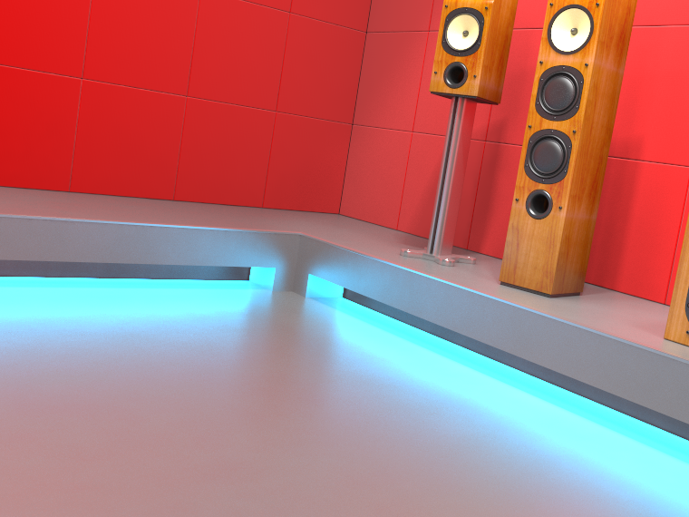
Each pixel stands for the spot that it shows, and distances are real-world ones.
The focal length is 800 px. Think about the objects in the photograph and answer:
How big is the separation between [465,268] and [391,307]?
13.7 inches

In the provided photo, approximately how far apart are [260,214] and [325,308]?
86 cm

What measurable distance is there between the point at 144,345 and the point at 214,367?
0.25 meters

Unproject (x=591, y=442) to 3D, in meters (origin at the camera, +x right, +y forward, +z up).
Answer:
(0.63, 2.06, -0.47)

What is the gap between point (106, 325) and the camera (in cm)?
245

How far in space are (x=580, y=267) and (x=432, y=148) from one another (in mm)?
1304

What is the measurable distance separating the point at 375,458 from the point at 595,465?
1.79ft

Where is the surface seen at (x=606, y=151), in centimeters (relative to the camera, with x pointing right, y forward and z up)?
(90, 274, 37)

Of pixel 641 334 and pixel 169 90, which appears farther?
pixel 169 90

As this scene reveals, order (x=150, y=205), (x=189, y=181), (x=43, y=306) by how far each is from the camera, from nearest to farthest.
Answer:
(x=43, y=306) < (x=150, y=205) < (x=189, y=181)

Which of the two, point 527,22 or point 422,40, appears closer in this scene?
point 527,22

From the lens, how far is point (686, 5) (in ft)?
9.39

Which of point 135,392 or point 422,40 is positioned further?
point 422,40

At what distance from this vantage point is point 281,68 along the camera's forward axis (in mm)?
4054

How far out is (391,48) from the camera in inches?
163

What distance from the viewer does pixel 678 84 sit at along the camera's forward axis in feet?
9.45

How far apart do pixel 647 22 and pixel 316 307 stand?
165 cm

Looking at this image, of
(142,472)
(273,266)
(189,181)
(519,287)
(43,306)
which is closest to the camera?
(142,472)

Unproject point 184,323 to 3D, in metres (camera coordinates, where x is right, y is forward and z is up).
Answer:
(-0.52, 2.61, -0.21)

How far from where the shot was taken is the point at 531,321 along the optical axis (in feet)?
7.84

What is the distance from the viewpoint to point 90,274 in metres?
3.06

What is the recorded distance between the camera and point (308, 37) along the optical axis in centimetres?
411

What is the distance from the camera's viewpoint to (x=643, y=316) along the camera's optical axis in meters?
2.58
